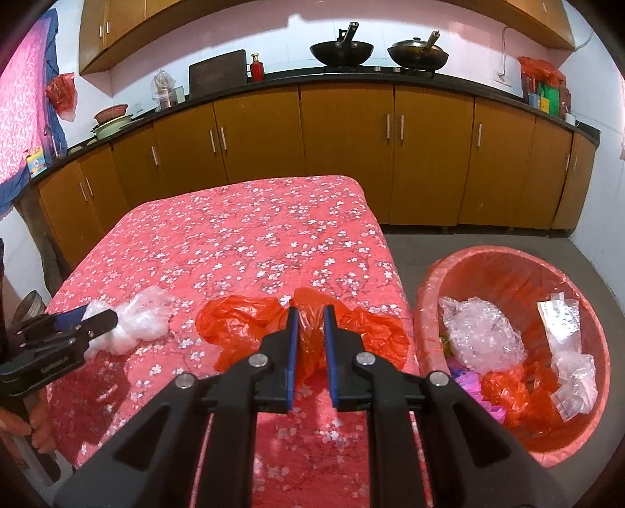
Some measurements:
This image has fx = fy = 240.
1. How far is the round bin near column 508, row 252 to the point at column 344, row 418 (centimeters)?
About 29.0 centimeters, straight-line.
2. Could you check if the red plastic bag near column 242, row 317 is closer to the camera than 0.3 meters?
Yes.
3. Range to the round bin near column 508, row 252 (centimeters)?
Its depth is about 24.3 centimeters.
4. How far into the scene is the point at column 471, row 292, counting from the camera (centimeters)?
It's 27.1 centimeters away.
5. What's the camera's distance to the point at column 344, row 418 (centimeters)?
12.9 centimeters or so.
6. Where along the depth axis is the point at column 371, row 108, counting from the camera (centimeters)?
Depth: 80.8 centimeters.
